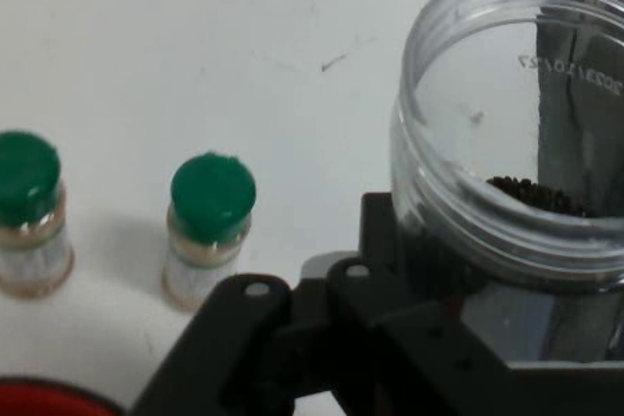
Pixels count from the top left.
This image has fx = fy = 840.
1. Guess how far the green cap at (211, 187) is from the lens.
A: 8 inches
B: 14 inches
B
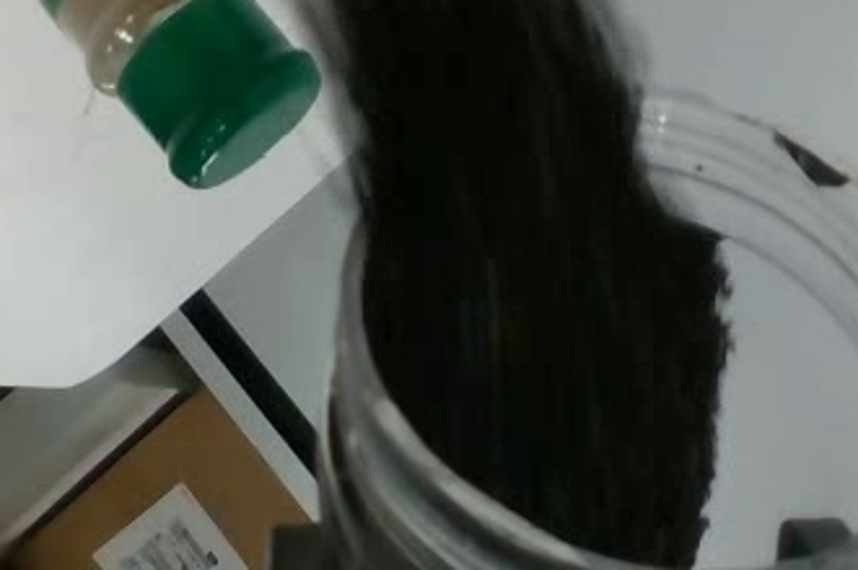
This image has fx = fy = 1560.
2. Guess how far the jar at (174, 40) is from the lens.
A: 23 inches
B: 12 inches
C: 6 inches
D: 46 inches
B
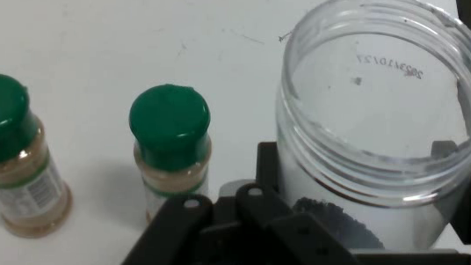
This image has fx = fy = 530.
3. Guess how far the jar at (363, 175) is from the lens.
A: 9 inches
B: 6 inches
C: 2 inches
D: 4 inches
B
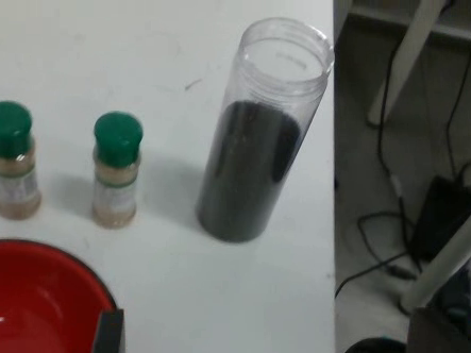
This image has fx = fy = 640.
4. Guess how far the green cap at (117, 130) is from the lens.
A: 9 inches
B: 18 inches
B
